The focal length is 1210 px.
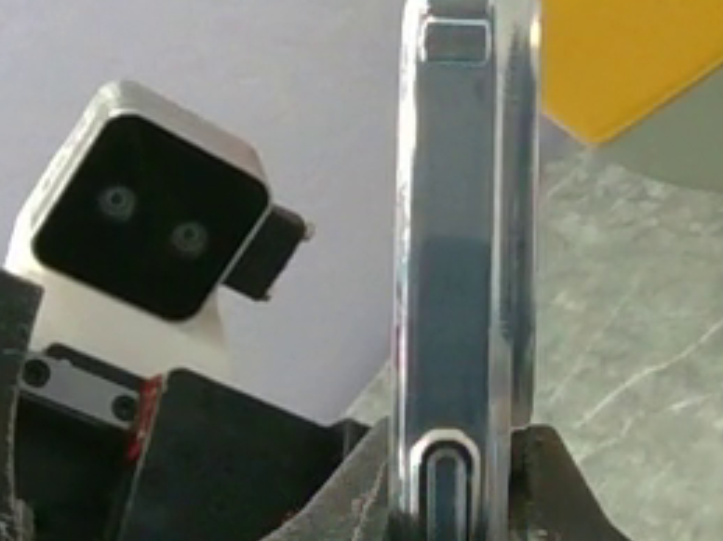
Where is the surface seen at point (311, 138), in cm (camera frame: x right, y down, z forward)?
(-2.8, -8.1, 75.5)

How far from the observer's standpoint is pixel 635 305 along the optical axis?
58.7cm

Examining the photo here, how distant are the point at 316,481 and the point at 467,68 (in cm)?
17.6

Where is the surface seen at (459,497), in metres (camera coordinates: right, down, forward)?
(0.009, 0.020, 0.106)

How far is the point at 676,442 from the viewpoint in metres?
0.493

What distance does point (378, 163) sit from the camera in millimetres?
768

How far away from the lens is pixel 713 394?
49.4cm

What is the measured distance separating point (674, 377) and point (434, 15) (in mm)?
438

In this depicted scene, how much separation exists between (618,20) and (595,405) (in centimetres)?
18.8

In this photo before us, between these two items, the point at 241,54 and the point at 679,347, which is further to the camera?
the point at 241,54

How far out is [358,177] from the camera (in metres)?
0.767

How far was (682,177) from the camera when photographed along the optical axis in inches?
19.88

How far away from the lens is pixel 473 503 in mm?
105

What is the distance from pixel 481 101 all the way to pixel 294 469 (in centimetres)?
17.3

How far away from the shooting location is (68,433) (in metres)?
0.253

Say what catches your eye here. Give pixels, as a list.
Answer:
- clear phone case (461, 193)
